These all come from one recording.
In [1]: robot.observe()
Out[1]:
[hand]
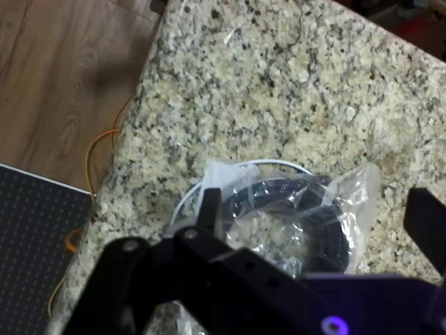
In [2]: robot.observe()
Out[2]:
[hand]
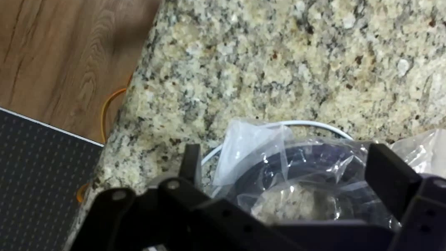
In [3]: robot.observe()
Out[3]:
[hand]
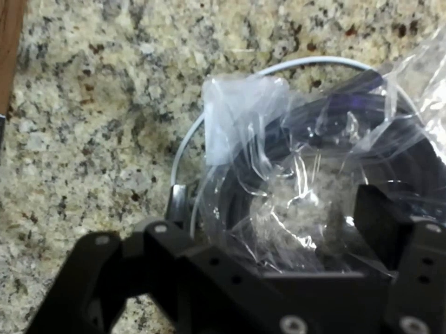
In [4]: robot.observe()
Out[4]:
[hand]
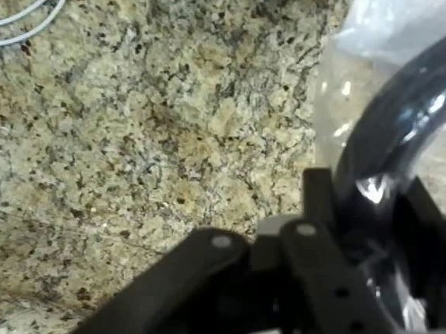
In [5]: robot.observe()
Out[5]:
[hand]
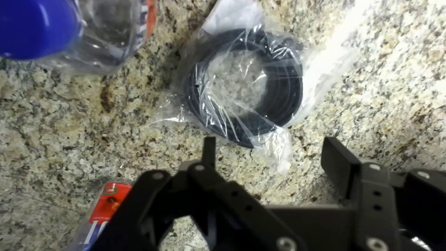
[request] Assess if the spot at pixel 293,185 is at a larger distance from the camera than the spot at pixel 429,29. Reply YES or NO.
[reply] YES.
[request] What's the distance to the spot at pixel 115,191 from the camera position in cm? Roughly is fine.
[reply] 30
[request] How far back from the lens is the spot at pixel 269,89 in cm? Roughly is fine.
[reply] 30
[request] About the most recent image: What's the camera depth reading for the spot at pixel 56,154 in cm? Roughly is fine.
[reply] 31
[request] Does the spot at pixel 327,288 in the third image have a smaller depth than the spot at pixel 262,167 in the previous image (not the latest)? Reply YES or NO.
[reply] YES.
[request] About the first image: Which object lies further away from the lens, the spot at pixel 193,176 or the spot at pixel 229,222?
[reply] spot at pixel 193,176
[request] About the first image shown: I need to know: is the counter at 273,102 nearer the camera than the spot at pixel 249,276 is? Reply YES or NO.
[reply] NO.
